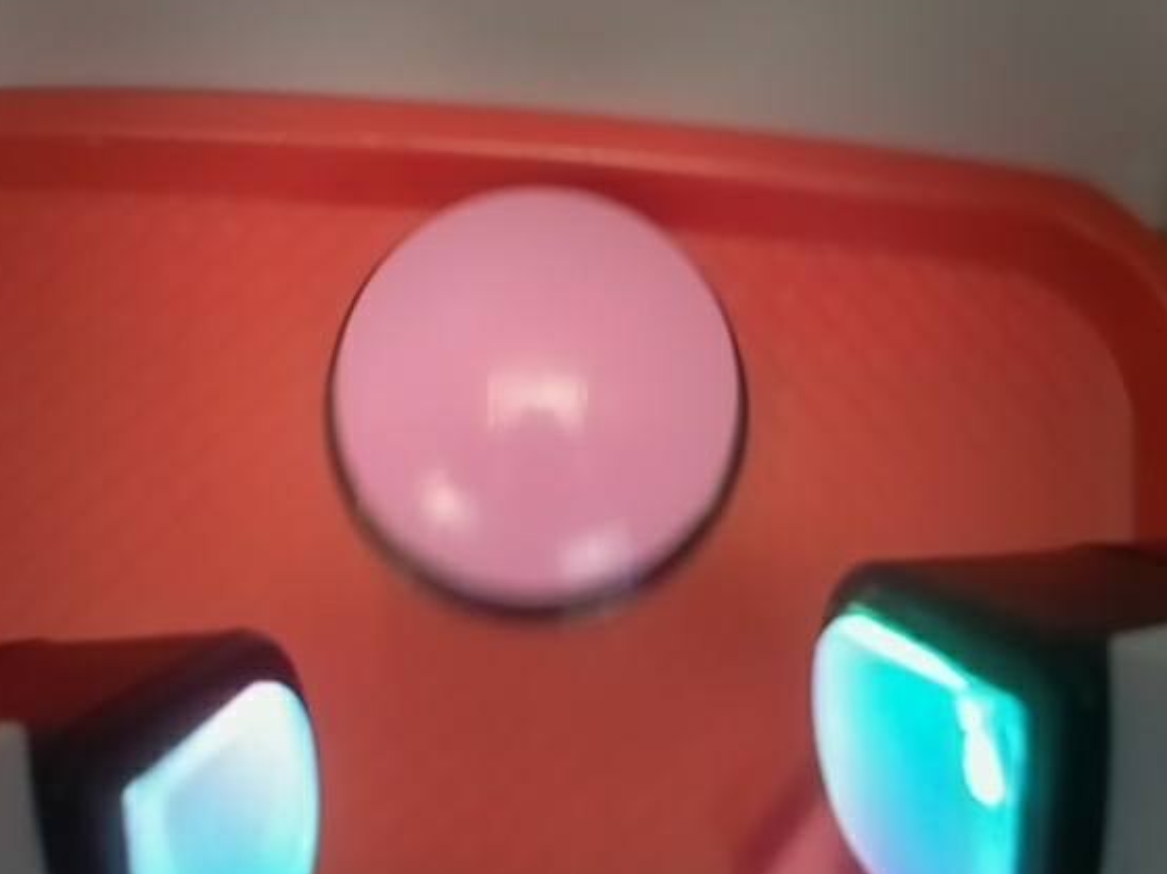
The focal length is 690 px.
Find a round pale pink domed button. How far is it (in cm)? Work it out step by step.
Position in the image: (536, 396)
Edge pixels: (390, 546), (681, 255)
Size in the image = √((681 - 390)² + (546 - 255)²) = 412 px
Real size ≈ 7.3 cm
Distance = focal length · real size / size in the image = 690 · 7.3 / 412 = 12.2 cm
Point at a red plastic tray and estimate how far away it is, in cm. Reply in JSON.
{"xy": [984, 369], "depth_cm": 15.8}
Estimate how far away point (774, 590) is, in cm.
15.1
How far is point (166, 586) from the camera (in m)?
0.146
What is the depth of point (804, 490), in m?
0.153
